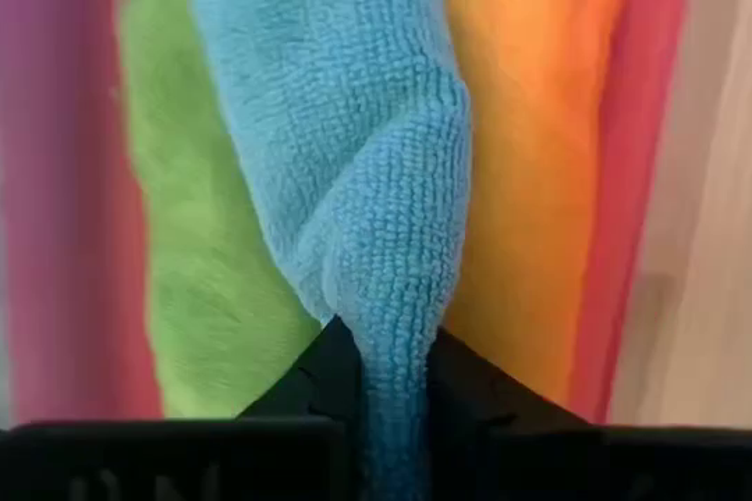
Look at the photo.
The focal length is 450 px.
Checking alignment with the towel near (340, 85): does the arm go left or right? Left
Is the gripper going to be short of the towel near (340, 85) even after moving 0.03 meters in the direction it points? (yes/no) No
The towel near (340, 85) relative to the end effector axis, up/down, as seen from the wrist camera, in metres? No need to be exact. 0.06 meters up
